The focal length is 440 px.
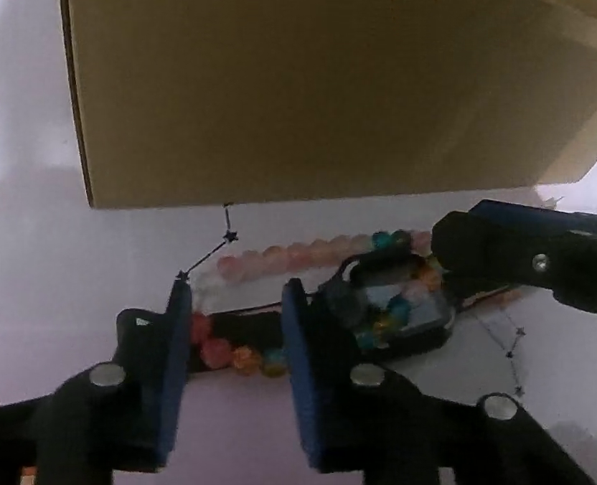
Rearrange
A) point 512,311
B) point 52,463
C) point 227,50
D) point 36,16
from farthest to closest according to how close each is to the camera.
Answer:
point 36,16 → point 512,311 → point 227,50 → point 52,463

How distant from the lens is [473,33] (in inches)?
4.91

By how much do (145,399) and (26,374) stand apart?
0.253 ft

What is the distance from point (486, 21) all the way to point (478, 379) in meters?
0.13

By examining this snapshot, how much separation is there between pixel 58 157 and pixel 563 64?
0.721 ft

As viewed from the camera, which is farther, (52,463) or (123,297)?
(123,297)

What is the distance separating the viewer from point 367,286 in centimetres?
15.6

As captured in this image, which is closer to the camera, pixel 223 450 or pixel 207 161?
pixel 223 450

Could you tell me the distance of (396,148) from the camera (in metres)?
0.17

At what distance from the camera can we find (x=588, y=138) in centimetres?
21.0

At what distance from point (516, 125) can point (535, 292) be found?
0.267ft

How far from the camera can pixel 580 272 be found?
0.11m

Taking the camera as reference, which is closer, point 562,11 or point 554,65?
point 562,11

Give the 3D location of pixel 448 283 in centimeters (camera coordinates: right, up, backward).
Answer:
(5.8, -1.7, -16.5)

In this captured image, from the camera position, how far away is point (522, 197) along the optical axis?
23.2 centimetres

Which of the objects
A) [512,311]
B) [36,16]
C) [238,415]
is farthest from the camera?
[36,16]

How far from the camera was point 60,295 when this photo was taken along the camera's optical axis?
0.451 ft

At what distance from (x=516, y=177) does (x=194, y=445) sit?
0.680ft

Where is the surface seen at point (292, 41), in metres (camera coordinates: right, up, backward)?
(-0.001, 0.056, -0.115)

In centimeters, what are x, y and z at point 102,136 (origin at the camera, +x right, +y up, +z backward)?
(-6.3, 3.3, -12.9)

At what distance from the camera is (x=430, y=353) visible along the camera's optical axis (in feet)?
0.54

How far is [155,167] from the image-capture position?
0.482ft
